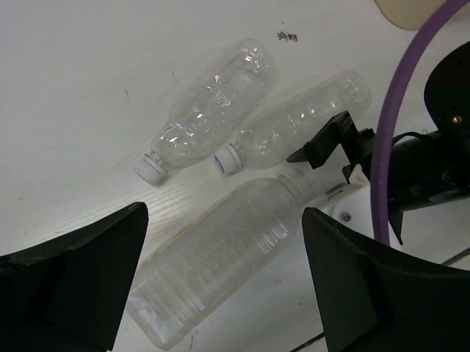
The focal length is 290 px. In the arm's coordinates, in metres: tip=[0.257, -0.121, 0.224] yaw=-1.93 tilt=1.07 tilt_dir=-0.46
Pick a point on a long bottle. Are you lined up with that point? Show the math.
Long bottle: at (188, 278)
Spot straight below the gripper: (203, 220)
Error right in the image ≈ -0.014 m
Error up in the image ≈ -0.054 m
Image right, in the arm's axes = (cos(yaw), sin(yaw)) = (cos(-1.93), sin(-1.93)) = (-0.352, -0.936)
Image up, in the arm's axes = (-sin(yaw), cos(yaw)) = (0.936, -0.352)
Move = error right * image right + error up * image up = -0.014 * (-0.352, -0.936) + (-0.054) * (0.936, -0.352) = (-0.046, 0.032) m
Goal = tip + move = (0.257, -0.121) + (-0.046, 0.032) = (0.211, -0.089) m
Length of the move = sqrt((-0.046)^2 + 0.032^2) = 0.056 m
Lined up (within 0.02 m)? 0.056 >= 0.02, so no
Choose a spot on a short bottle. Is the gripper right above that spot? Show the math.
Short bottle: at (213, 106)
Spot straight below the gripper: (203, 220)
Error right in the image ≈ 0.011 m
Error up in the image ≈ 0.146 m
Image right, in the arm's axes = (cos(yaw), sin(yaw)) = (cos(-1.93), sin(-1.93)) = (-0.352, -0.936)
Image up, in the arm's axes = (-sin(yaw), cos(yaw)) = (0.936, -0.352)
Move = error right * image right + error up * image up = 0.011 * (-0.352, -0.936) + 0.146 * (0.936, -0.352) = (0.133, -0.062) m
Goal = tip + move = (0.257, -0.121) + (0.133, -0.062) = (0.390, -0.183) m
Length of the move = sqrt(0.133^2 + (-0.062)^2) = 0.147 m
Lined up (within 0.02 m)? 0.147 >= 0.02, so no
